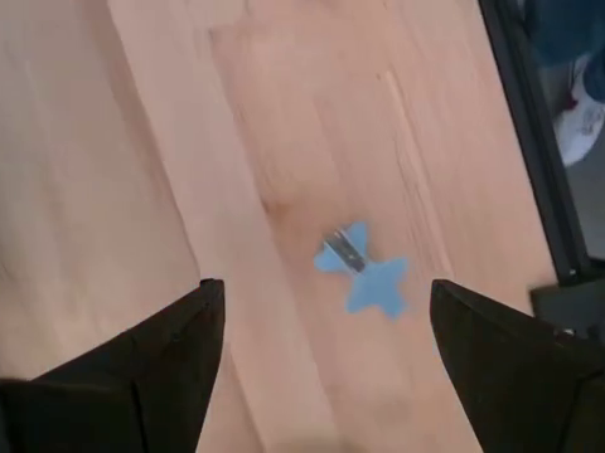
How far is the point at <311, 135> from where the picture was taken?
About 23.6 cm
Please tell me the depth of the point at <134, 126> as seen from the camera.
About 23.1 cm
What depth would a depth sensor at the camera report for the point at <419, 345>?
About 24.6 cm
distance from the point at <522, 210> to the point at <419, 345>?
About 10.1 cm
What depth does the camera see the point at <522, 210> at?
About 24.4 cm
